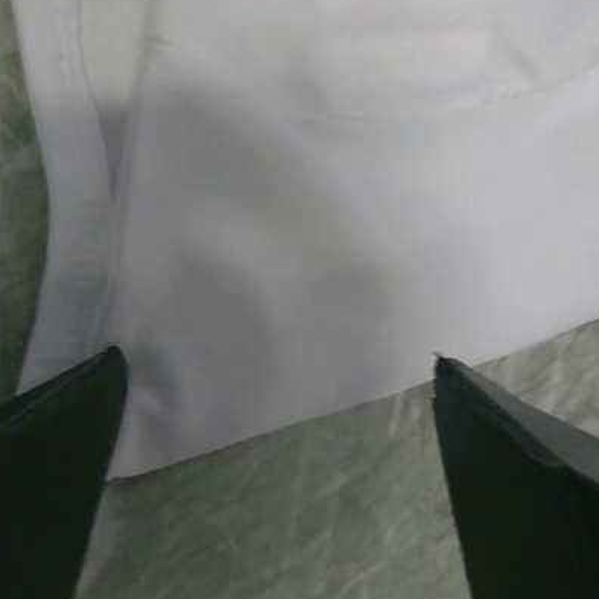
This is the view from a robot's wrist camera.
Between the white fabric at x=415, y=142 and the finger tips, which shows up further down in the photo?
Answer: In the photo, the finger tips appear further down.
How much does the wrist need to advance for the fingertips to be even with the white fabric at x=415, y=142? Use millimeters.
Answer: 78 mm more.
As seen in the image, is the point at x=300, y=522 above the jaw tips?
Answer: No.
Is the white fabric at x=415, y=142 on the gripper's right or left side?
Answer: Confirmed: right.
